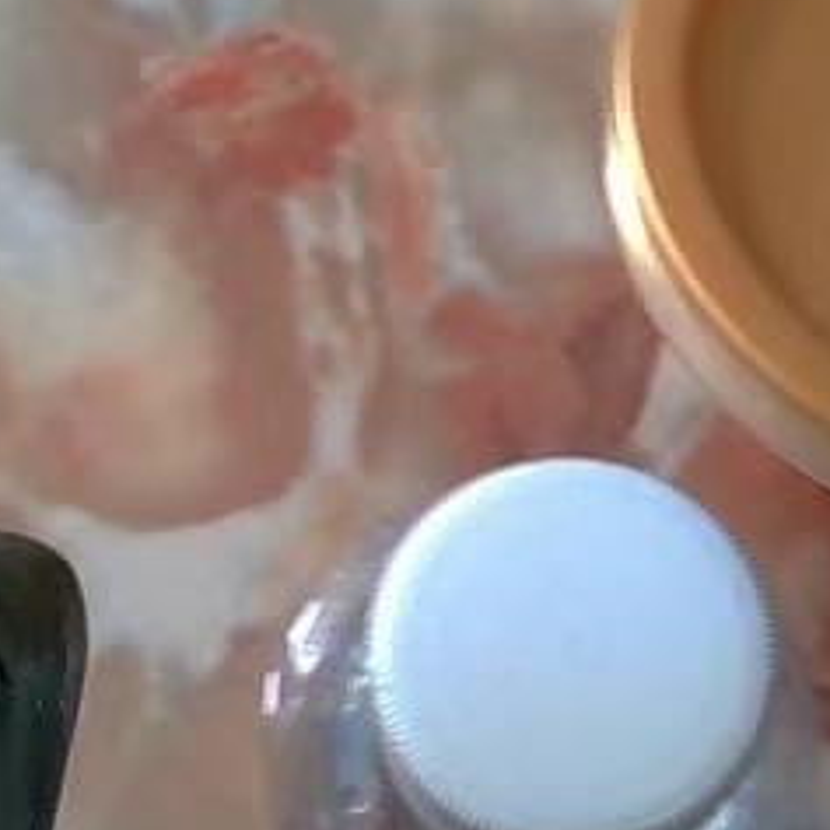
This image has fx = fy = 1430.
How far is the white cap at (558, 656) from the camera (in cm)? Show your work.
Actual size ~ 2.8 cm
Edge pixels: (365, 656), (772, 656)
Apparent size = 772 - 365 = 407 px
Distance from the camera = focal length * actual size / apparent size = 1430 * 2.8 / 407 = 9.8 cm
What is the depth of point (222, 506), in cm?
24.2
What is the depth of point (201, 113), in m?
0.267
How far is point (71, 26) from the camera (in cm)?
27.5
